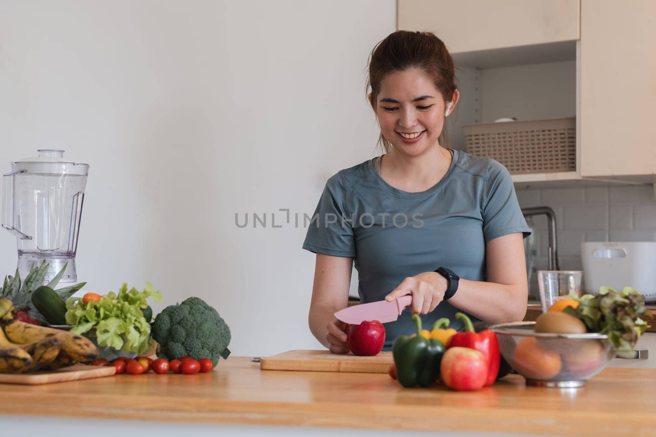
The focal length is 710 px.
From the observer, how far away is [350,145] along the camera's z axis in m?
2.80

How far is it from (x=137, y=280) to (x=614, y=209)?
75.0 inches

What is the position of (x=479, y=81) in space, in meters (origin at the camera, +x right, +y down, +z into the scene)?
(0.66, -0.60, 3.13)

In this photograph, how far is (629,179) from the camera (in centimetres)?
272

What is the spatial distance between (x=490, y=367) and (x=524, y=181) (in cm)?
180

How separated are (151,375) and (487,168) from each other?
927mm

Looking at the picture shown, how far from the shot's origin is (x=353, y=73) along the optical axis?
2805mm

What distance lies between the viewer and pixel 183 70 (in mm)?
2645

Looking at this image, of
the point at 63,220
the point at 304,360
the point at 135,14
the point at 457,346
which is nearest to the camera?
the point at 457,346

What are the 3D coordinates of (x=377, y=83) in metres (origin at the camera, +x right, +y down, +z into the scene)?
(0.12, -0.32, 1.70)

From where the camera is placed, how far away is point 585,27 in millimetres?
2635

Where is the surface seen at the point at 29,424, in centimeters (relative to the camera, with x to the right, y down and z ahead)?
(-44, 30, 105)

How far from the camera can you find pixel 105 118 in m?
2.50

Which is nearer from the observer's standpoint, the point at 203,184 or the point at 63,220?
the point at 63,220

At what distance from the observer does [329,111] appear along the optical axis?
9.10 feet

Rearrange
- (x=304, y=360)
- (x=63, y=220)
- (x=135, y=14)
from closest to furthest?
(x=304, y=360) < (x=63, y=220) < (x=135, y=14)

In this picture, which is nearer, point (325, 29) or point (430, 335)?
point (430, 335)

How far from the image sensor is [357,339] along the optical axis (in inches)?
55.0

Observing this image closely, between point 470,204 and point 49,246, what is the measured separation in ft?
4.11

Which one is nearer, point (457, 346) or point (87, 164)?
point (457, 346)

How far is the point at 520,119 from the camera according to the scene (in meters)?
3.00

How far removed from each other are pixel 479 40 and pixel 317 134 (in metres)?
0.74

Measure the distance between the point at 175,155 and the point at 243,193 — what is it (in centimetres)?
29
